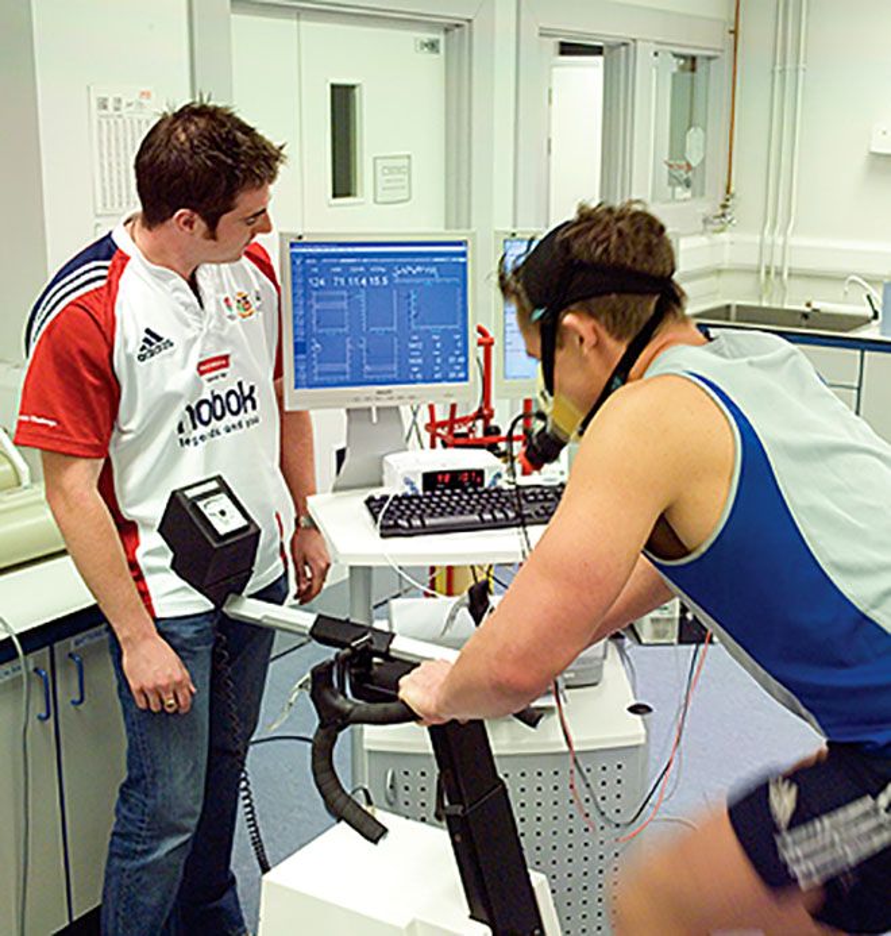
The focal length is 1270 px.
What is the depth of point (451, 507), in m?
2.40
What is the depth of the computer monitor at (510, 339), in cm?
280.5
